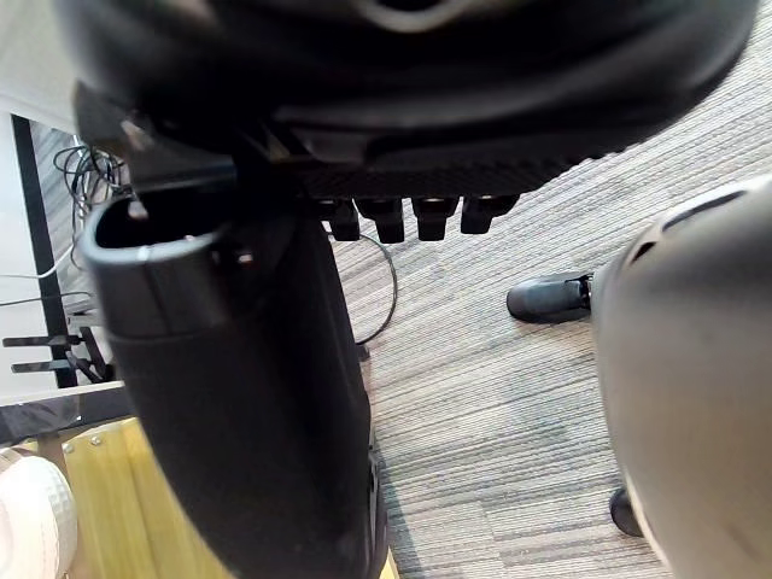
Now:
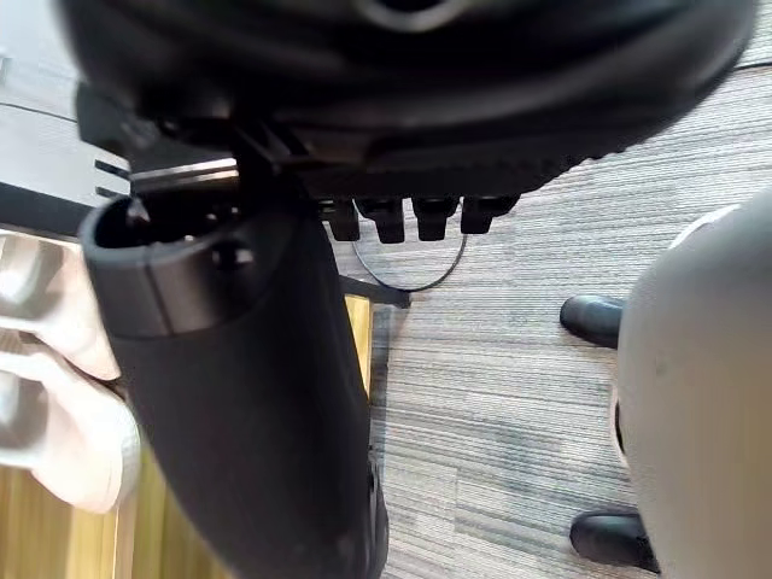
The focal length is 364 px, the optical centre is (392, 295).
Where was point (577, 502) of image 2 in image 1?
[605, 483]
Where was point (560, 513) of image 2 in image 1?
[594, 501]
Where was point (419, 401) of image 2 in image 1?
[416, 446]
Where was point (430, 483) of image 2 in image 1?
[460, 527]
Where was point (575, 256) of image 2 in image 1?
[497, 251]
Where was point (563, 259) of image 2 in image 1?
[488, 258]
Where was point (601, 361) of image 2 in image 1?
[563, 337]
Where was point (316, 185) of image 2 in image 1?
on the gripper
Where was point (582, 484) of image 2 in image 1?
[601, 463]
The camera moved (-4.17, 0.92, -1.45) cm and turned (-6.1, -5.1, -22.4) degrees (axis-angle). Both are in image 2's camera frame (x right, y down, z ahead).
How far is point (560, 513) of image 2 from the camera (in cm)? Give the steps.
In image 1: (594, 501)
Lens distortion: small
Corrected for the turn = (594, 501) rotated by (6.1, 5.1, 22.4) degrees = (536, 525)
Parallax in x = 536 - 560 = -24 px
Pixels from centre = 536 - 392 = 144 px
Depth = (focal length × move right - pixels from centre × move ahead) / parallax = (364 × (-4.17) - 144 × (-1.45)) / (-24) = (-1517.88 - (-208.8)) / (-24) = -1309.08 / (-24) = 54.5 cm
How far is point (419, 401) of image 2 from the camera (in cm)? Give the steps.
In image 1: (416, 446)
Lens distortion: small
Corrected for the turn = (416, 446) rotated by (6.1, 5.1, 22.4) degrees = (396, 408)
Parallax in x = 396 - 419 = -23 px
Pixels from centre = 396 - 392 = 4 px
Depth = (focal length × move right - pixels from centre × move ahead) / parallax = (364 × (-4.17) - 4 × (-1.45)) / (-23) = (-1517.88 - (-5.8)) / (-23) = -1512.08 / (-23) = 65.7 cm
